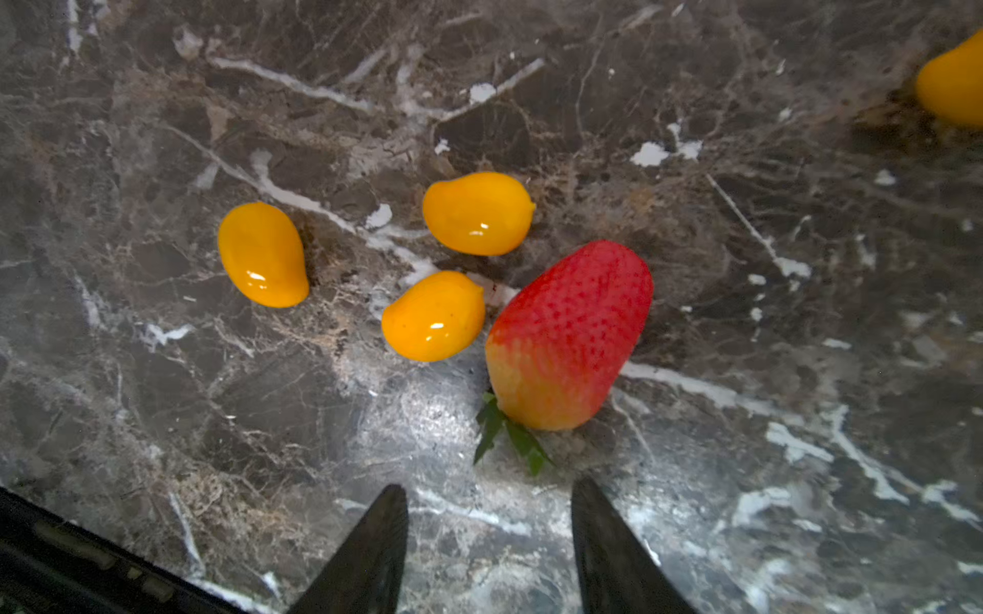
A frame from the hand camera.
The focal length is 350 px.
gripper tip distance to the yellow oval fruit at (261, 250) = 113 millimeters.
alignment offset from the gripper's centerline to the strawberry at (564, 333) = Right 22 millimeters, up 38 millimeters.
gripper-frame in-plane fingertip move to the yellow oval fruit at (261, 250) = Left 83 millimeters, up 47 millimeters.
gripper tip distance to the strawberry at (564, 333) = 48 millimeters.
